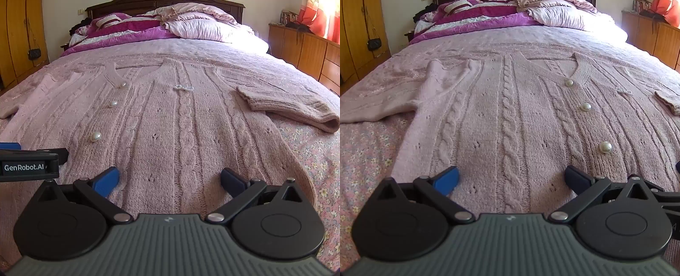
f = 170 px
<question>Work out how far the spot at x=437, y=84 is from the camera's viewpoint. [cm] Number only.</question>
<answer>26.5</answer>
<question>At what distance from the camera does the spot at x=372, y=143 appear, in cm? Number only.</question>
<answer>17.5</answer>
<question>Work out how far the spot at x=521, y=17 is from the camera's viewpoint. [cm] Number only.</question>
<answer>93.1</answer>
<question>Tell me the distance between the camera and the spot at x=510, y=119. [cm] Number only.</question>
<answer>18.9</answer>
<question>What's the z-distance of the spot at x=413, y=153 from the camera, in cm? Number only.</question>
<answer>15.7</answer>
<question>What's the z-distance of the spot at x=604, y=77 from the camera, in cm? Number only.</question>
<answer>27.6</answer>
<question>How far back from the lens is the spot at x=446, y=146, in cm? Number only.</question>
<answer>16.4</answer>
